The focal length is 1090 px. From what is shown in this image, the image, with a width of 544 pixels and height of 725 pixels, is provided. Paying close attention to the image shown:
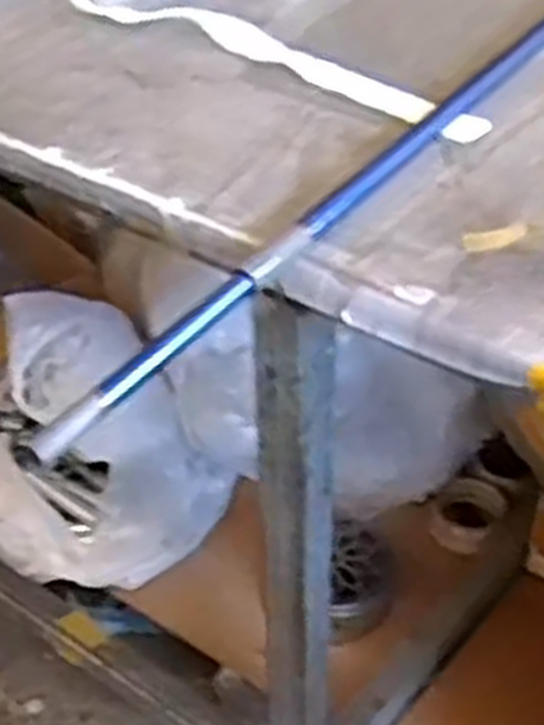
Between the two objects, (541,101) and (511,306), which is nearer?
(511,306)

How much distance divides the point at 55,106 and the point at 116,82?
0.045 metres

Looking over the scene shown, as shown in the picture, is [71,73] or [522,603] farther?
[522,603]

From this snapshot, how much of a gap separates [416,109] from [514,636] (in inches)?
28.73

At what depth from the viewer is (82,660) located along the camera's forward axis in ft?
3.650

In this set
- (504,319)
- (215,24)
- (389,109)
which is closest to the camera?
(504,319)

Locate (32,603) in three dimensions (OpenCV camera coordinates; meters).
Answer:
(-0.261, 0.262, 1.155)

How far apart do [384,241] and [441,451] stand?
0.712 metres

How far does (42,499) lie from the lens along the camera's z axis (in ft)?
3.973

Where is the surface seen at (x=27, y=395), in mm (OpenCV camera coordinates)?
(-272, 37, 1204)

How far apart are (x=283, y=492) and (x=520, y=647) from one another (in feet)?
1.991

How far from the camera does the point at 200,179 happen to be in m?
0.611

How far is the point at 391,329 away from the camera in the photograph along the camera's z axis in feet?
1.721

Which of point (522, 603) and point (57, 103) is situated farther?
point (522, 603)

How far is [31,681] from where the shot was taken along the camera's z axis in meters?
1.269

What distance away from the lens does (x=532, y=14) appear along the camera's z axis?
760 millimetres

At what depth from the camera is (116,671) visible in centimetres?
108.2

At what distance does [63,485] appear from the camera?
48.28 inches

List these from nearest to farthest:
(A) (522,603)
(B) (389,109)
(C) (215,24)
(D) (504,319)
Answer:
(D) (504,319)
(B) (389,109)
(C) (215,24)
(A) (522,603)

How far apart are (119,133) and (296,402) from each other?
7.28 inches

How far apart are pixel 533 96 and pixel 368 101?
9.5cm

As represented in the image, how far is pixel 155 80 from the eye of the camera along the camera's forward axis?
70.6 centimetres

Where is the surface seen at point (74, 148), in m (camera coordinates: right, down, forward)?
(-0.112, -0.119, 0.633)
